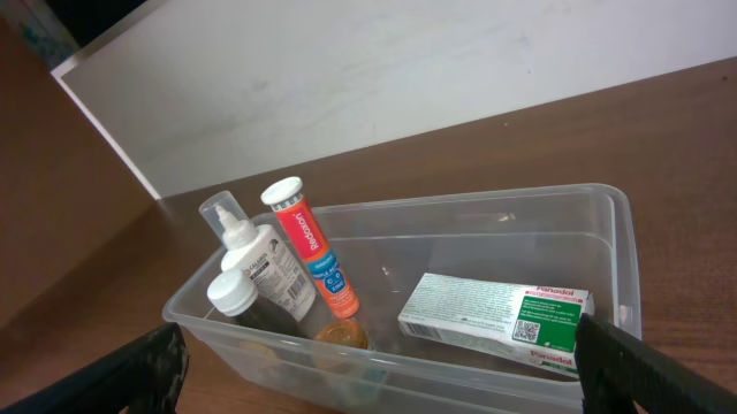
Compute the distance between the fingertips and the white cap @ (232, 289). Measure in centimeters. Answer: 18.9 cm
In a straight line, how far is the container @ (546, 236) from the fingertips? Measure in centimeters. Answer: 20.0 cm
Operator check: the box @ (510, 321) left or right of TCP? Answer: right
How far in front of the tool tip does the box @ (510, 321) sit along the tool axis, ignoring sideways offset? Measure in centimeters. Answer: 11.5 cm
